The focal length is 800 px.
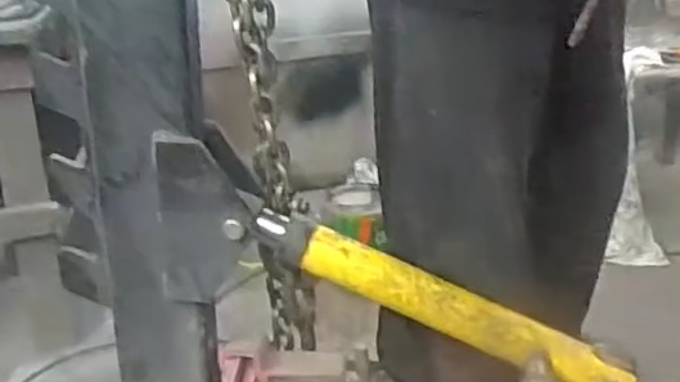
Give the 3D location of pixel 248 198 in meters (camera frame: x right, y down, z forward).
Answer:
(-0.102, 0.009, 0.894)

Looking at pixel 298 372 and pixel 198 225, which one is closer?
pixel 198 225

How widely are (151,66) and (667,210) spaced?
1.712m

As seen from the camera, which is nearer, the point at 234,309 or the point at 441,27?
the point at 441,27

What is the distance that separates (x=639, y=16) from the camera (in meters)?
2.040

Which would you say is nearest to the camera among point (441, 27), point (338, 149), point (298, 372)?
point (441, 27)

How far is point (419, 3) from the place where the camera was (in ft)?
2.538

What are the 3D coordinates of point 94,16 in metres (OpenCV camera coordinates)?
(-0.245, -0.175, 0.802)

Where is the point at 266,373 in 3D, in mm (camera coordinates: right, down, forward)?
(-91, 228, 993)

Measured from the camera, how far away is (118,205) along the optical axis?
86.3cm

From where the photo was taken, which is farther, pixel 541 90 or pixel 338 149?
pixel 338 149

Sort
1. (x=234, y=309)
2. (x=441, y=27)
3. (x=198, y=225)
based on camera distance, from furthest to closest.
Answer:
(x=234, y=309) → (x=198, y=225) → (x=441, y=27)

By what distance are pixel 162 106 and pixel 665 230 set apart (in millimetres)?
1692

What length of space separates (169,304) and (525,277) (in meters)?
0.414

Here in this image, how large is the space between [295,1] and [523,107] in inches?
40.94

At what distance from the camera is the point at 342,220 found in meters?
1.614

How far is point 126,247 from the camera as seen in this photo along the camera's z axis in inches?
35.22

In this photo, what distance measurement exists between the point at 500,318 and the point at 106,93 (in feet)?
1.614

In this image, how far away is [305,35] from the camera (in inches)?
72.07

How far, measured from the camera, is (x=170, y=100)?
2.737ft

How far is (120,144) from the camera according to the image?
2.766 ft

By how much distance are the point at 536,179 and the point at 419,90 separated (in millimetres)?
175

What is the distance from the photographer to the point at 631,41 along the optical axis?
206.1cm
